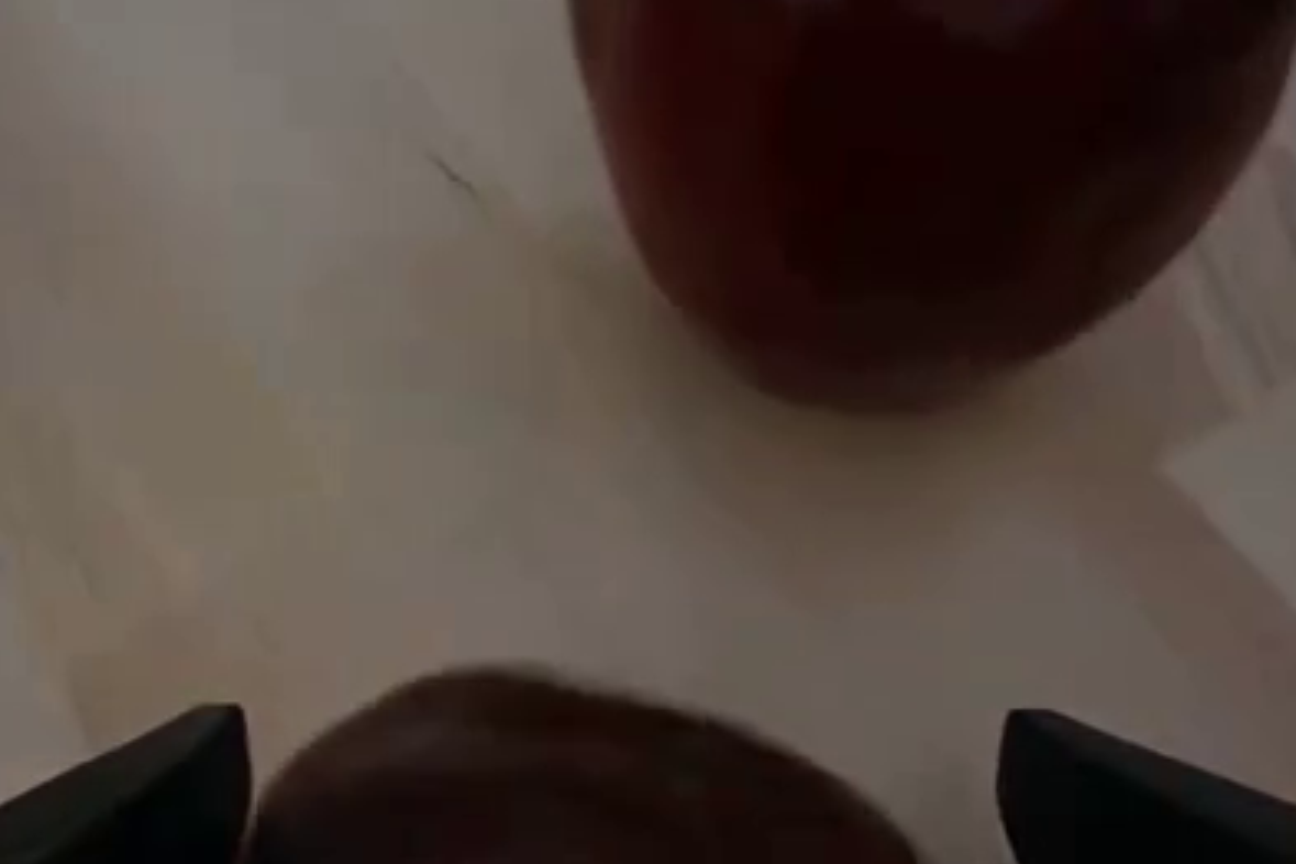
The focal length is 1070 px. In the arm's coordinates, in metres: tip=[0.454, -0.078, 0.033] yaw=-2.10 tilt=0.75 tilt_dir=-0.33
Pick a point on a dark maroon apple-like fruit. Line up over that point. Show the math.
Dark maroon apple-like fruit: at (931, 150)
Where the gripper would land: (669, 794)
Gap right in the picture ≈ 0.027 m
Gap up in the picture ≈ 0.040 m
Picture right, in the arm's axes = (cos(yaw), sin(yaw)) = (cos(-2.10), sin(-2.10)) = (-0.505, -0.863)
Picture up, in the arm's axes = (-sin(yaw), cos(yaw)) = (0.863, -0.505)
Move = gap right · picture right + gap up · picture up = 0.027 · (-0.505, -0.863) + 0.040 · (0.863, -0.505) = (0.021, -0.044) m
Goal = tip + move = (0.454, -0.078) + (0.021, -0.044) = (0.475, -0.122) m
Length of the move = √(0.021² + (-0.044)²) = 0.049 m
Lined up already (within 0.02 m)? 0.049 ≥ 0.02, so no
